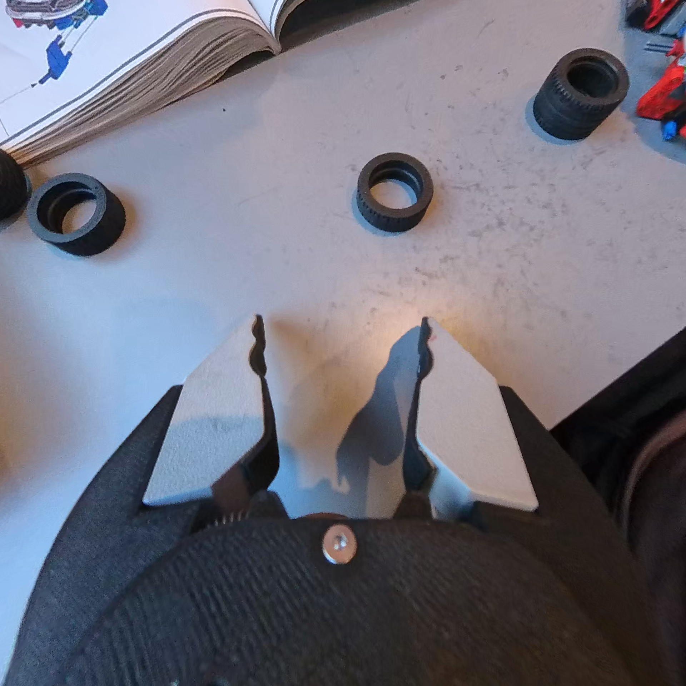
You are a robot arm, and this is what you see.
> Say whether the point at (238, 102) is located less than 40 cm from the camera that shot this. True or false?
True
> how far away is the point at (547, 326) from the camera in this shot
16.1 cm
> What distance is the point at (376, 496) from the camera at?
14.2 cm
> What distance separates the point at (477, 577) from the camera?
4.6 cm
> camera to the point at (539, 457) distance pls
6.8 cm
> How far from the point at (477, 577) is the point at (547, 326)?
15.5 cm
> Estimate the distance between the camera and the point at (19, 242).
16.5 cm
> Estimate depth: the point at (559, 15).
20.4 cm
